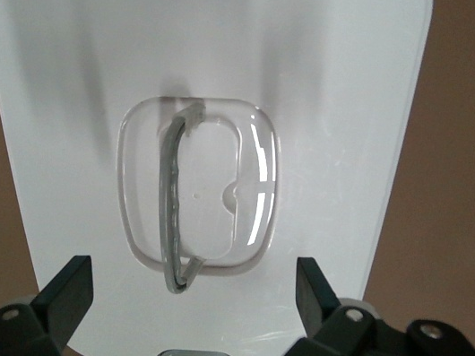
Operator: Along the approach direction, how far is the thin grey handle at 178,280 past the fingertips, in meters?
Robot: About 0.061m
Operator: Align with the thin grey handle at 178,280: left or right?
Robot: Left
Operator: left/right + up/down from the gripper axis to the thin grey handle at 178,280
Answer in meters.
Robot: Left: 0.014m, down: 0.032m
